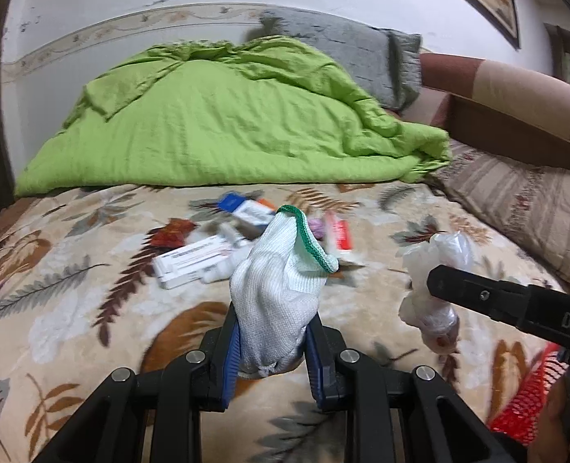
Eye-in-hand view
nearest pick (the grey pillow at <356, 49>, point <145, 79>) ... point <145, 79>
